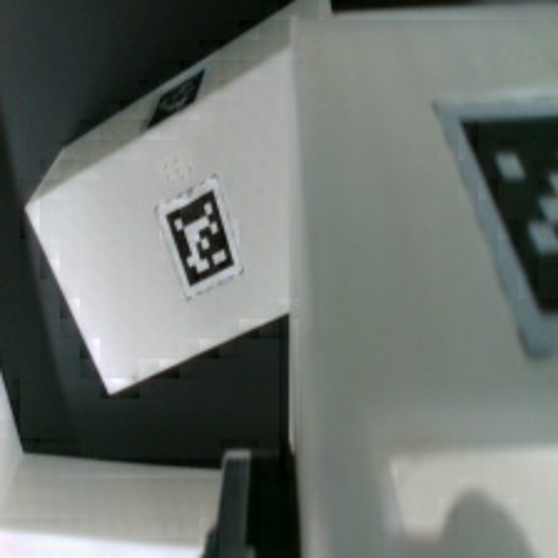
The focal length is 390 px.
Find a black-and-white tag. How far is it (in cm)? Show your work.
Position in the image: (195, 225)
Endpoints: (171, 248), (230, 227)
Apparent span = √((230 - 171)² + (248 - 227)²) = 63 px
Physical span ≈ 2.4 cm
Distance = focal length × physical span / apparent span = 390 × 2.4 / 63 = 14.9 cm
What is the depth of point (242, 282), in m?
0.157
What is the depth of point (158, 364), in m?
0.173
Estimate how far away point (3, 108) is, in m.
0.169
